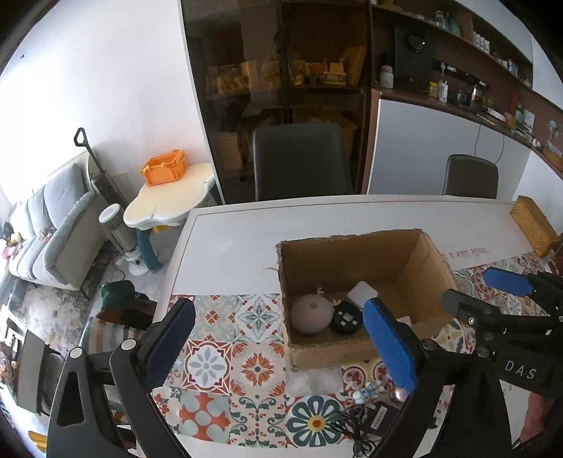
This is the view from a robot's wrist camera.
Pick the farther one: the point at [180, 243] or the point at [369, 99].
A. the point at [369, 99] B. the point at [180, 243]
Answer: A
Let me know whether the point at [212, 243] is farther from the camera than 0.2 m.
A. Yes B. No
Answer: A
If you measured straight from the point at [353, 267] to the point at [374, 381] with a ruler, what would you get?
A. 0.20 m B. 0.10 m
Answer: A
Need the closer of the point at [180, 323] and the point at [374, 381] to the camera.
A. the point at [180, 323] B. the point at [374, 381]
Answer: A
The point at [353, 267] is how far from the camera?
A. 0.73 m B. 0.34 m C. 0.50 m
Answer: B
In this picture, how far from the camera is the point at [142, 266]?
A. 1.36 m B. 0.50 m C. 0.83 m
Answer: A
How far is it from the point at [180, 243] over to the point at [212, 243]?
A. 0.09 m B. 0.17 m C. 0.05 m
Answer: A
